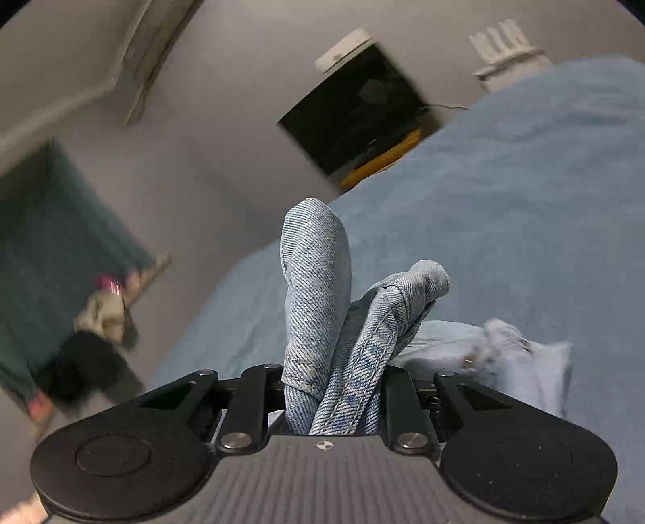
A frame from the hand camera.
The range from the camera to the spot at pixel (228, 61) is 156 cm.
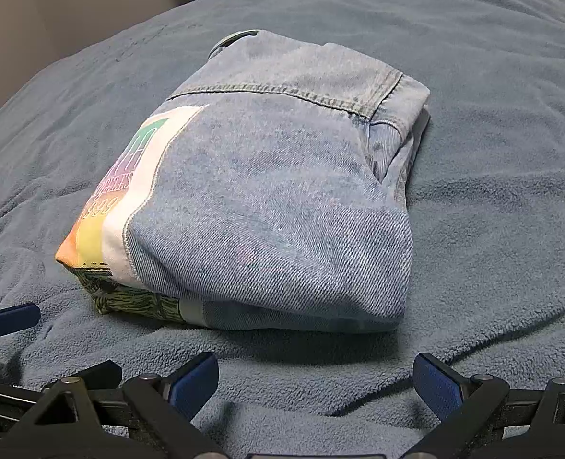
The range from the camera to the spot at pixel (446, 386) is 9 cm.
